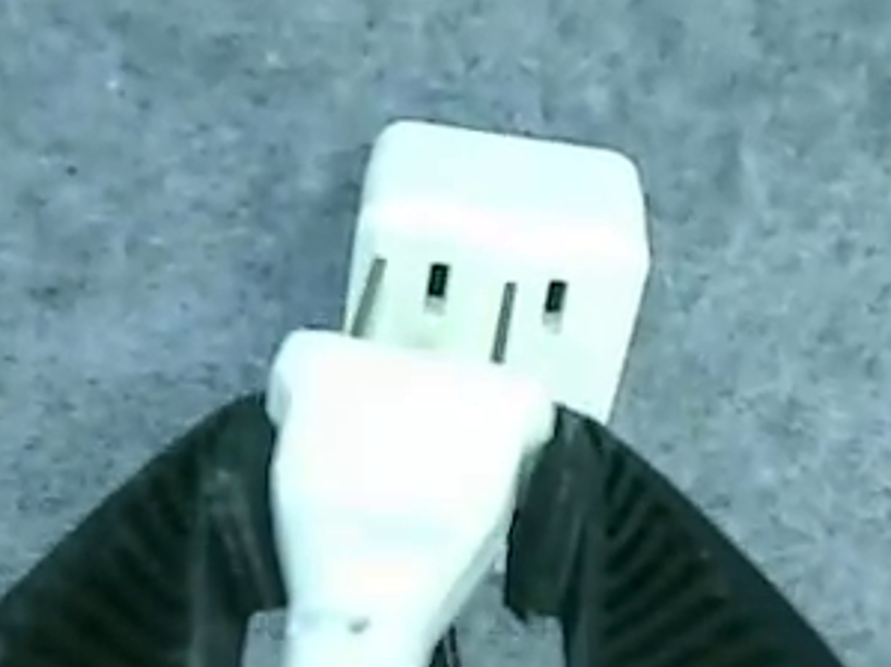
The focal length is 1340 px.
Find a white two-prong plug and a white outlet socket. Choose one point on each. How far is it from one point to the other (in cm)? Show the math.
White two-prong plug: at (394, 495), depth ≈ 11.6 cm
White outlet socket: at (505, 245), depth ≈ 13.2 cm
Gap across the image ≈ 2.3 cm
Depth gap = 13.2 - 11.6 = 1.6 cm
Total distance = sqrt(gap across the image^2 + depth gap^2) = sqrt(2.3^2 + 1.6^2) = 2.8 cm
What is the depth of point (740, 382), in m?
0.163
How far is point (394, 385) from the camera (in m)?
0.123
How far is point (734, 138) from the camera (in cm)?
15.1
